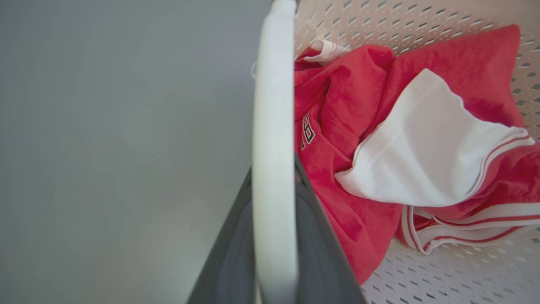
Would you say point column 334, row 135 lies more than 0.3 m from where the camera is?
no
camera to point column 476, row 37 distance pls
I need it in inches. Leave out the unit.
5.3
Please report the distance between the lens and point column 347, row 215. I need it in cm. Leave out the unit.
14.1
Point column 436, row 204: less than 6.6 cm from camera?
no
